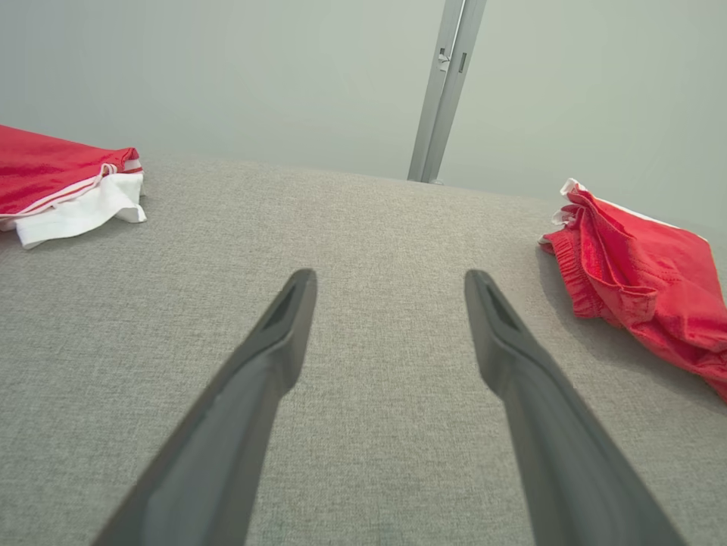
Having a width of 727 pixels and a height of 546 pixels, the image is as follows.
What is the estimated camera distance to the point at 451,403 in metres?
0.204

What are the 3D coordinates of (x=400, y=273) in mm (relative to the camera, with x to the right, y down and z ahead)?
(28, 0, 282)

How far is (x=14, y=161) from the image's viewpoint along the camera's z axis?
0.259 m

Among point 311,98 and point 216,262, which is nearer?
point 216,262

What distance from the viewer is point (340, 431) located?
0.608 feet

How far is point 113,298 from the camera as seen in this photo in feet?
0.739

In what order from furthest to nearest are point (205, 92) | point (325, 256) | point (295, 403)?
point (205, 92), point (325, 256), point (295, 403)

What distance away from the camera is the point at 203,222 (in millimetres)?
297

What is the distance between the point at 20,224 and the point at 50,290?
2.37 inches

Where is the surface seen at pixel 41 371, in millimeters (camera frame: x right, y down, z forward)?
(-160, 49, 185)

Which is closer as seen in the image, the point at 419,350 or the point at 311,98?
the point at 419,350

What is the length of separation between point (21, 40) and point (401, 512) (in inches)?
33.36

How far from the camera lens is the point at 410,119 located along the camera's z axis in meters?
0.754

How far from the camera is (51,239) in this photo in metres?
0.255

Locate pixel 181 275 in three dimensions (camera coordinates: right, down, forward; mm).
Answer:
(-120, 2, 248)

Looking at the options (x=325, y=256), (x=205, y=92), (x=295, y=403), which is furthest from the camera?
(x=205, y=92)

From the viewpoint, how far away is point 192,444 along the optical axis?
0.063 m

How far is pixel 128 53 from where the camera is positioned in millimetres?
611

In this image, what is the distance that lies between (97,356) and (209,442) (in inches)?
6.82

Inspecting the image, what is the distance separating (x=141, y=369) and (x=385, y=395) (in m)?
0.128

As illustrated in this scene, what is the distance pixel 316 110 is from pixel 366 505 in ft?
2.302

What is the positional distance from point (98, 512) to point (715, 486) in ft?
0.988
